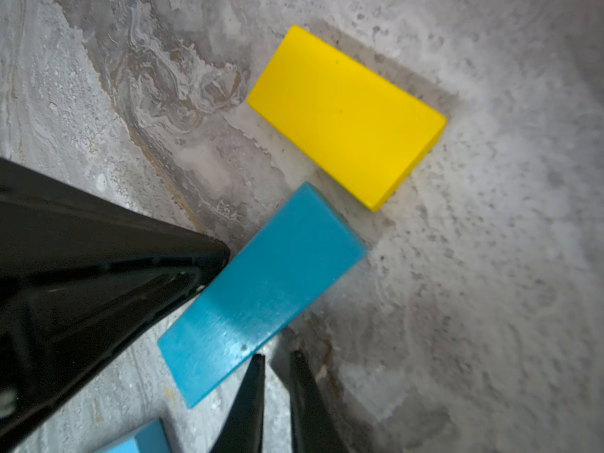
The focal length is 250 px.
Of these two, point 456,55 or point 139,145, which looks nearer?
point 456,55

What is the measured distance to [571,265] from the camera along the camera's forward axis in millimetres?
73

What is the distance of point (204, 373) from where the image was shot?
87 mm

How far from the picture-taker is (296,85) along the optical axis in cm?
8.5

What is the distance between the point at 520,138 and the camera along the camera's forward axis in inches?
3.05

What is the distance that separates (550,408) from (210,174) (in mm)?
135

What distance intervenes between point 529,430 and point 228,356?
8.7cm

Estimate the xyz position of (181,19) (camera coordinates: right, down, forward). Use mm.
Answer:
(-63, -100, 125)

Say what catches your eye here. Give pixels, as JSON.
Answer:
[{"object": "flat teal rectangular bar", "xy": [265, 290]}]

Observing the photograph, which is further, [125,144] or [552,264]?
[125,144]

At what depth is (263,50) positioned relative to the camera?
0.353 ft

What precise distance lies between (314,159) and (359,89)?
23mm

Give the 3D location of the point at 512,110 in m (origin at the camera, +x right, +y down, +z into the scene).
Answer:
(0.060, -0.031, 0.078)

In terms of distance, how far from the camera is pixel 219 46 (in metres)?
0.116

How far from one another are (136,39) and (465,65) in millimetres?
164

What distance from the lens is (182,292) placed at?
0.280 feet

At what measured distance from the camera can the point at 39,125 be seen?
171 millimetres
